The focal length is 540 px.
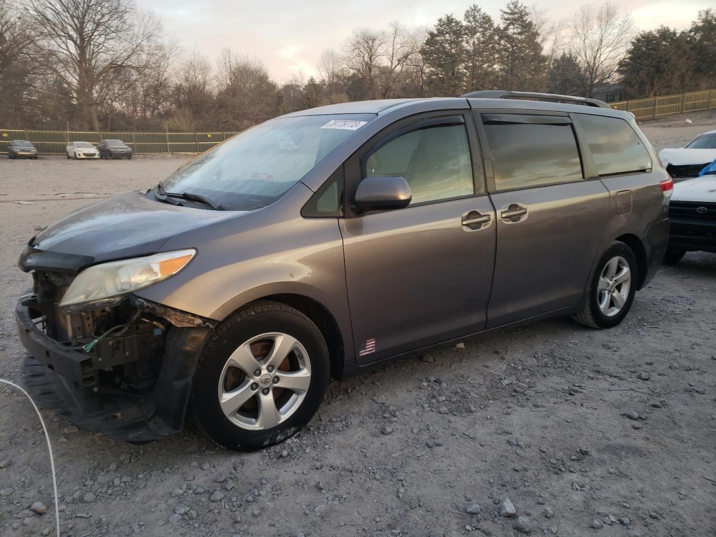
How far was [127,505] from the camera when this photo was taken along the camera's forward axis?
2.47 metres

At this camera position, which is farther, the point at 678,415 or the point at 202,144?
the point at 202,144

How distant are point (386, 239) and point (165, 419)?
59.4 inches

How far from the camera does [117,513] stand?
242cm

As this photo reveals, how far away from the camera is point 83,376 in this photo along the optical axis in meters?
2.45

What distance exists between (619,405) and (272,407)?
2.17m

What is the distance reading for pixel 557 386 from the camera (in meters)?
3.68

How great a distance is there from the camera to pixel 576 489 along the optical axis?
2580 mm

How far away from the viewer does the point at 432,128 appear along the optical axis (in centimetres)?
350

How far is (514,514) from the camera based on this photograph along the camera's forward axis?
2.40 m

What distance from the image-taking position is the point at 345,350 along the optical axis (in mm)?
3115

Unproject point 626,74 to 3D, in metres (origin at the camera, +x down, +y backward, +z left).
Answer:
(-18.14, -50.56, -25.11)

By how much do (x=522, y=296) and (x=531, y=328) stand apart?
3.17 feet

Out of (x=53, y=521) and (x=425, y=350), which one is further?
(x=425, y=350)

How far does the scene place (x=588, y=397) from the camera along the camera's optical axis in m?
3.51

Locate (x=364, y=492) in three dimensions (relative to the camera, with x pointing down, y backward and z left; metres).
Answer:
(1.07, -2.57, -0.03)

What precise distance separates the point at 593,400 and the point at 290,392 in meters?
1.96

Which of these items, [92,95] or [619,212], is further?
[92,95]

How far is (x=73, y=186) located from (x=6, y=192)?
2480 millimetres

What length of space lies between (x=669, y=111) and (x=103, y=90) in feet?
162

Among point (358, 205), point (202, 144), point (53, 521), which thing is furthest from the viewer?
point (202, 144)

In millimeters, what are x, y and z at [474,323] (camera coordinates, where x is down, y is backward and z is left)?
(372, -3684, -791)

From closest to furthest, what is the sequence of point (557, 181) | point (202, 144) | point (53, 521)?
point (53, 521), point (557, 181), point (202, 144)
